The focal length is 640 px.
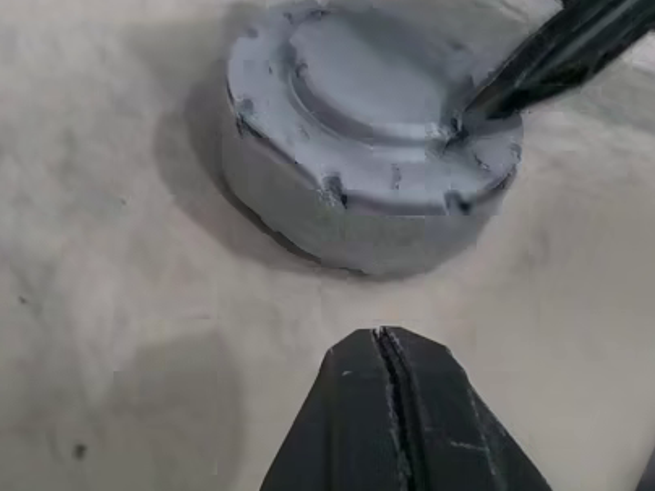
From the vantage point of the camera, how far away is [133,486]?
0.453ft

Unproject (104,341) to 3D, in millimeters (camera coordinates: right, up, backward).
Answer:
(-56, -24, -161)

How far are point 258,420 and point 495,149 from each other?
0.099m

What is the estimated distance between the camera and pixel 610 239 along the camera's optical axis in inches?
9.09

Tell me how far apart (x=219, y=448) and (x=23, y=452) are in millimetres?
43

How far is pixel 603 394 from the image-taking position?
0.183 meters

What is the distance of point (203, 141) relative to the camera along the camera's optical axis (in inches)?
8.57

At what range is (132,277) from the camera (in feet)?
0.575

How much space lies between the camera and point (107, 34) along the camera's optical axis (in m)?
0.245

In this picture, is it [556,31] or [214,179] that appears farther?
[214,179]

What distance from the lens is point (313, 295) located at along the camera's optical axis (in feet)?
0.607

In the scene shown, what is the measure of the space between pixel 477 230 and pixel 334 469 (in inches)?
5.62

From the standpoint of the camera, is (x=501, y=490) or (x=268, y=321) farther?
(x=268, y=321)

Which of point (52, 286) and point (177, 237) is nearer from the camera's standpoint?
point (52, 286)

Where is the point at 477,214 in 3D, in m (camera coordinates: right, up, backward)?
(0.042, 0.008, -0.183)

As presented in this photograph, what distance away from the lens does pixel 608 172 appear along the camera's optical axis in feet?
0.847

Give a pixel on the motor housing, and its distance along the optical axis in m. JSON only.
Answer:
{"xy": [287, 213], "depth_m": 0.183}

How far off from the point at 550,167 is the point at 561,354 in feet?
0.290
